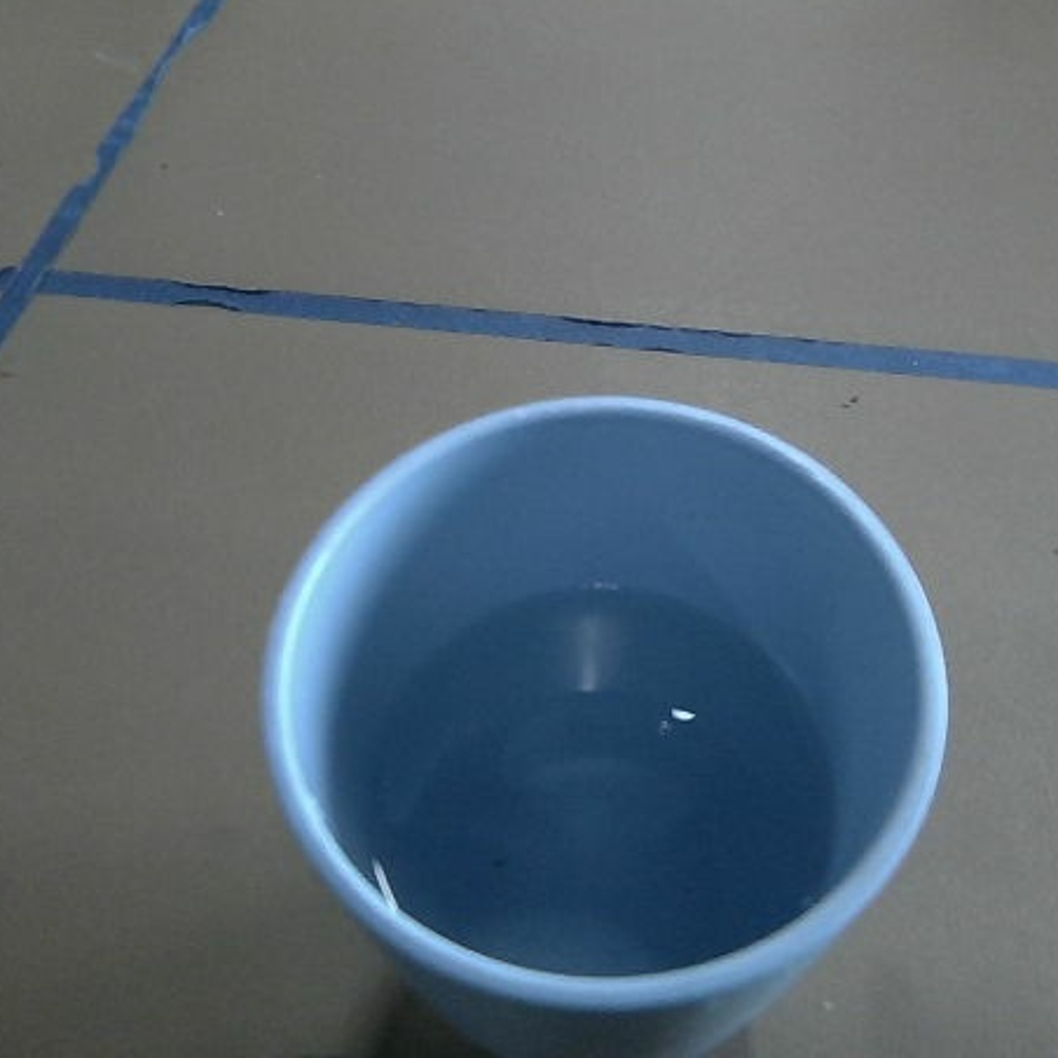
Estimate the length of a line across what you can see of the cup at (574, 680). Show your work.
Real size ≈ 7.9 cm
Opposite edges: (373, 479), (833, 939)
Size in the image = √((833 - 373)² + (939 - 479)²) = 651 px
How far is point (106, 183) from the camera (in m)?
0.347
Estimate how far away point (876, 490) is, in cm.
27.3
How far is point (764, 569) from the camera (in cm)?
15.9
